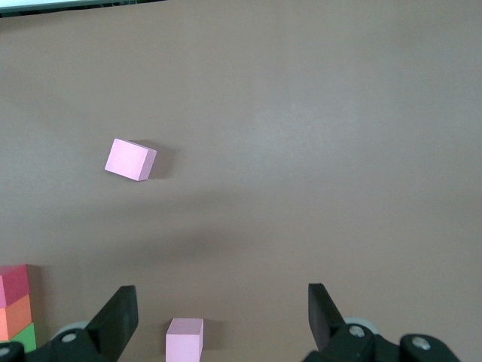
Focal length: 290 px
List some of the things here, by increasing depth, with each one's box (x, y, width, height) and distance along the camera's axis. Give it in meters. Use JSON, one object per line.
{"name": "pink cube", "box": [105, 139, 52, 42], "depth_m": 0.514}
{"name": "pink cube", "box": [166, 318, 37, 44], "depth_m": 0.536}

